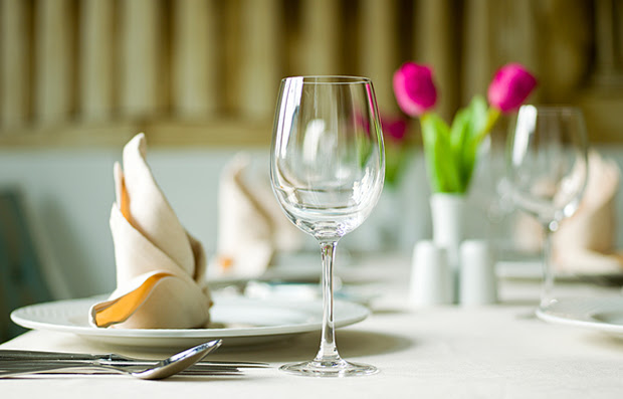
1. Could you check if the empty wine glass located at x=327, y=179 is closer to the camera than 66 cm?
no
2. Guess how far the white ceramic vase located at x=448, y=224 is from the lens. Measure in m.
~1.439 m
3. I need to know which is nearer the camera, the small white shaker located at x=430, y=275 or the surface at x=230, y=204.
the small white shaker located at x=430, y=275
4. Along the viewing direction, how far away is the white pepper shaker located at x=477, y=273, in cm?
~132.0 cm
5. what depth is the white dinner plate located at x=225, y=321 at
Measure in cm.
~108.9 cm
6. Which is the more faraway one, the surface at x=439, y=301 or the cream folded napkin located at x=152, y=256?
the surface at x=439, y=301
